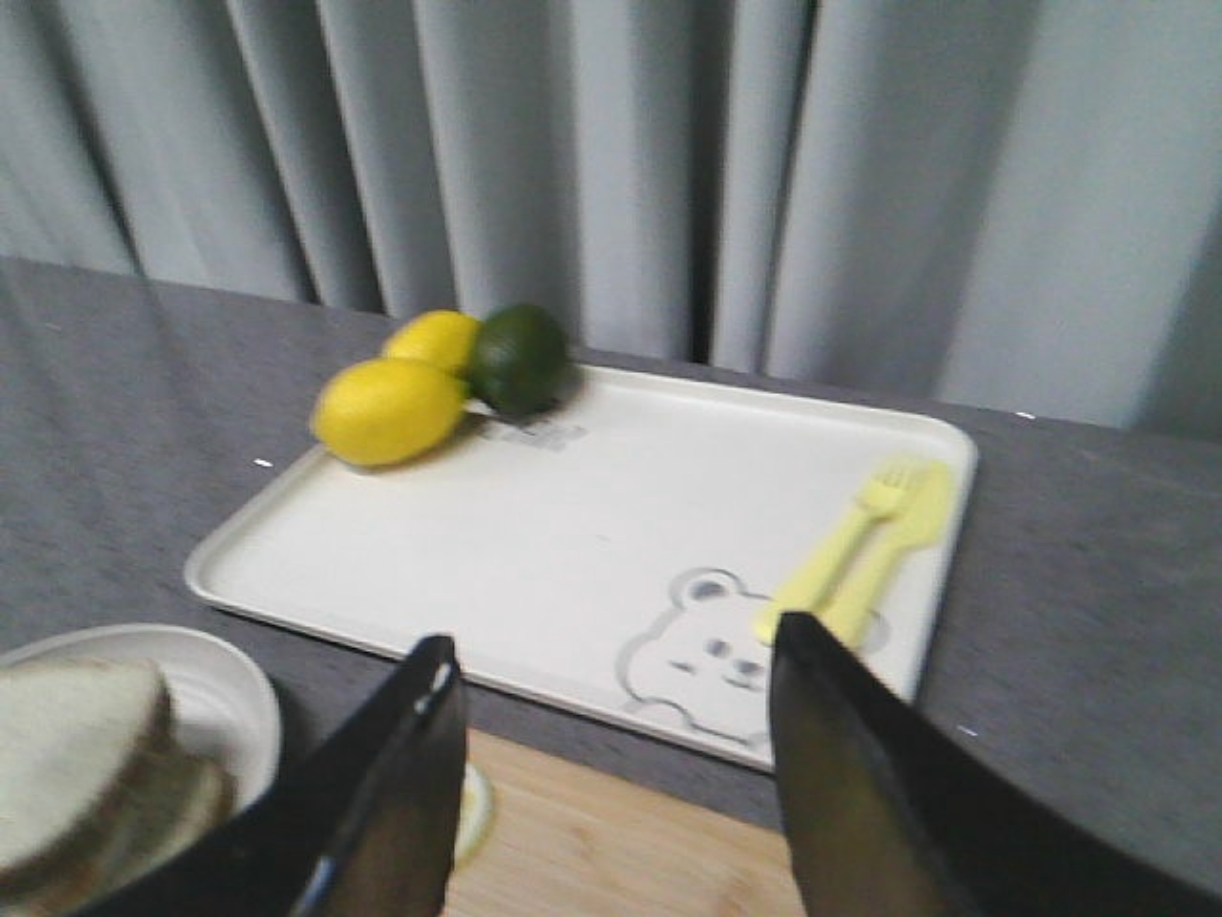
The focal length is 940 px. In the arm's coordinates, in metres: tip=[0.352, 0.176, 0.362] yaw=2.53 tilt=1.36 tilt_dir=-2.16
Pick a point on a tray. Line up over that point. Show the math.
Tray: at (573, 533)
Spot straight below the gripper: below the picture
Offset right in the picture ≈ -0.050 m
Offset up in the picture ≈ 0.325 m
Picture right, in the arm's axes = (cos(yaw), sin(yaw)) = (cos(2.53), sin(2.53)) = (-0.819, 0.574)
Picture up, in the arm's axes = (-sin(yaw), cos(yaw)) = (-0.574, -0.819)
Move = offset right × picture right + offset up × picture up = -0.050 × (-0.819, 0.574) + 0.325 × (-0.574, -0.819) = (-0.146, -0.295) m
Goal = tip + move = (0.352, 0.176) + (-0.146, -0.295) = (0.206, -0.119) m
Distance to move = √((-0.146)² + (-0.295)²) = 0.329 m
Lined up already (within 0.02 m)? 0.329 ≥ 0.02, so no
